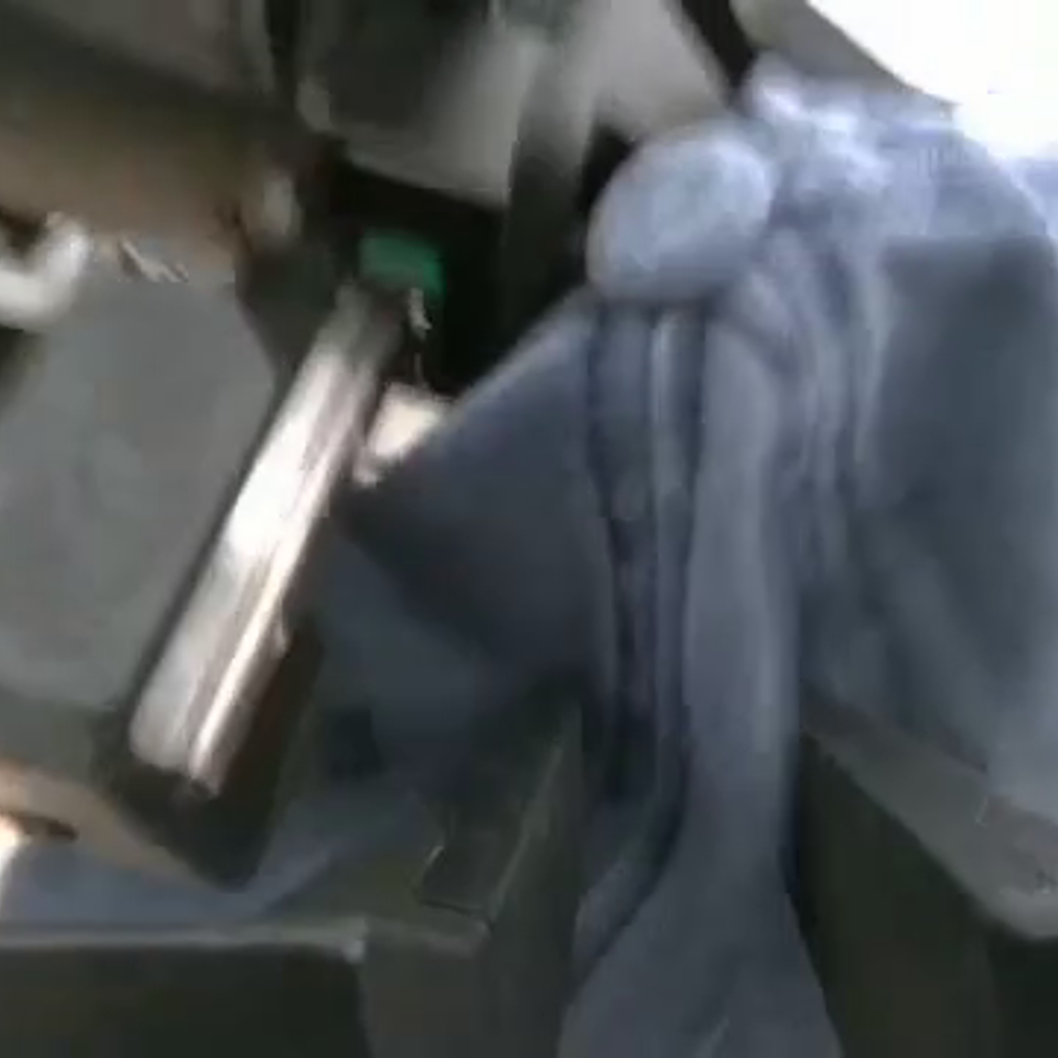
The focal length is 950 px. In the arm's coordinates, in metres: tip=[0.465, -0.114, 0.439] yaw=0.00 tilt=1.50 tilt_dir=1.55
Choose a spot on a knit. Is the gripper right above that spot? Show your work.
Knit: pixel (712, 592)
Where the gripper would land: (659, 703)
Gap right in the picture: about -0.004 m
Gap up in the picture: about -0.012 m, ignoring height (the point only appears above the landing spot because of the viewpoint)
Picture right, in the arm's axes = (cos(yaw), sin(yaw)) = (cos(0.00), sin(0.00)) = (1.000, 0.000)
Picture up, in the arm's axes = (-sin(yaw), cos(yaw)) = (0.000, 1.000)
Move = gap right * picture right + gap up * picture up = -0.004 * (1.000, 0.000) + (-0.012) * (0.000, 1.000) = (-0.004, -0.012) m
Target = tip + move = (0.465, -0.114) + (-0.004, -0.012) = (0.461, -0.126) m
Distance to move = sqrt((-0.004)^2 + (-0.012)^2) = 0.013 m
Lined up (within 0.02 m)? 0.013 < 0.02, so yes
